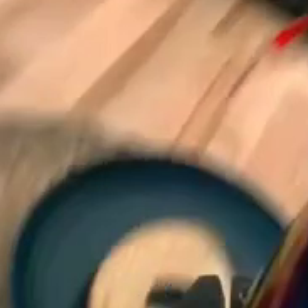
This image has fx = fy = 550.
The distance between the lens and the point at (231, 265) is 36.7 centimeters.
Along the camera's viewing axis, the point at (172, 128) is 44.9 centimeters out.
Along the camera's viewing axis, the point at (200, 246) is 35.8 centimeters out.
The distance between the camera and the point at (36, 191) comes out to 36.3 centimeters.
